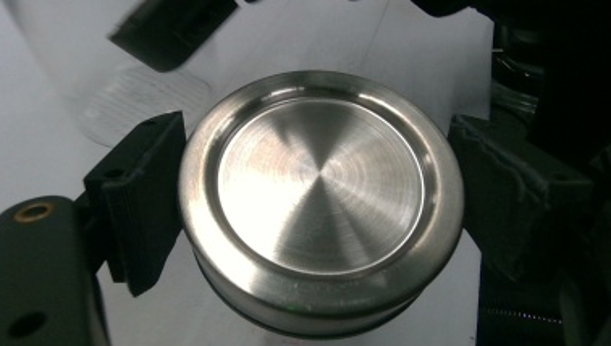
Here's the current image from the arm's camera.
Query: Camera-wise, the spot at [0, 248] or the spot at [459, 168], which is closer?
Result: The spot at [0, 248]
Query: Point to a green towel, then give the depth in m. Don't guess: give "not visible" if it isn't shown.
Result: not visible
Query: I want to know how far the round steel lid @ [319, 196] is from the camera. Don't guess: give "not visible" if it isn't shown.
Result: 0.083 meters
